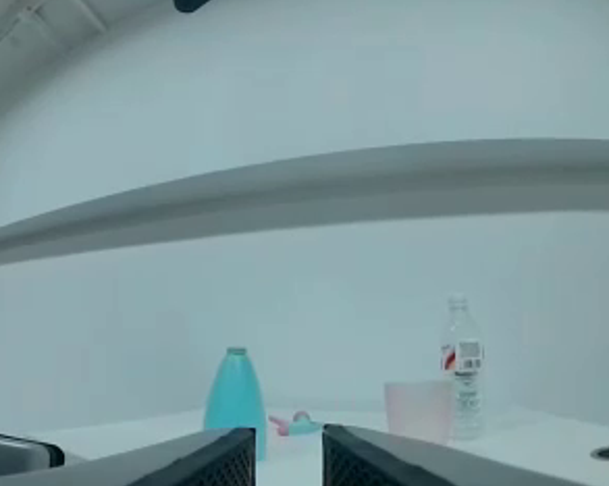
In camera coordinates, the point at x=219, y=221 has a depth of 113 centimeters.
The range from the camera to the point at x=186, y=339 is 99 centimeters.
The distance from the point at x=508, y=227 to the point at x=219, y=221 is 97 centimeters.
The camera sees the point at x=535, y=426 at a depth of 42 centimeters.
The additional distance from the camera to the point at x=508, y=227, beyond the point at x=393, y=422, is 57 centimeters.
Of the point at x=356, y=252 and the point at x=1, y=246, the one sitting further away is the point at x=1, y=246.
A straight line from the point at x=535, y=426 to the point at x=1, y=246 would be 263 centimeters long.
